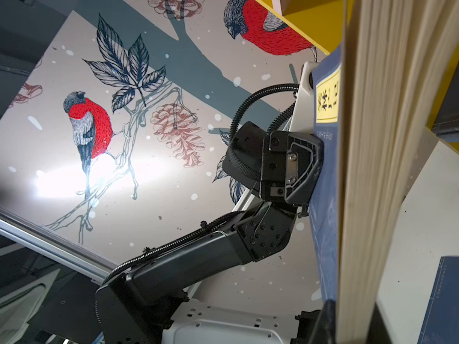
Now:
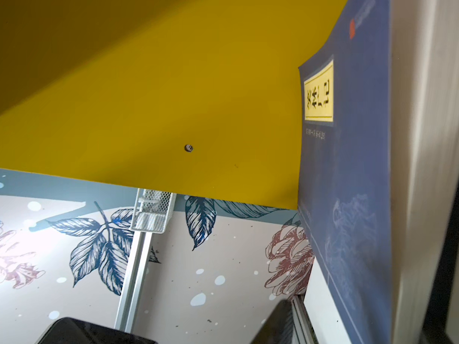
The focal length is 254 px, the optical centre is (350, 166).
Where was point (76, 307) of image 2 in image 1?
[207, 197]
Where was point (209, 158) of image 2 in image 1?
hidden
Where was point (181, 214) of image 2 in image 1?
hidden
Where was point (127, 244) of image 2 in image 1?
hidden
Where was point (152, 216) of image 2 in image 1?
hidden
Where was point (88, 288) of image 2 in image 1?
[219, 187]
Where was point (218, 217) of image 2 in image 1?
hidden
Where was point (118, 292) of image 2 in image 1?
[234, 200]
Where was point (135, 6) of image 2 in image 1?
out of view
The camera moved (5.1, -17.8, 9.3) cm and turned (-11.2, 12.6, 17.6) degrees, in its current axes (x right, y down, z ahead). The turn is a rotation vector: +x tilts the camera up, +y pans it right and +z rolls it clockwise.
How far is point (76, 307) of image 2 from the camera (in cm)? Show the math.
Same point in image 1: (207, 197)
Lens distortion: small, but non-square pixels can throw off triangulation
Estimated depth ≈ 51.5 cm
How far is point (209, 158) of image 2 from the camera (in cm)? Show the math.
Same point in image 1: hidden, so can't triangulate
Estimated depth ≈ 21.2 cm
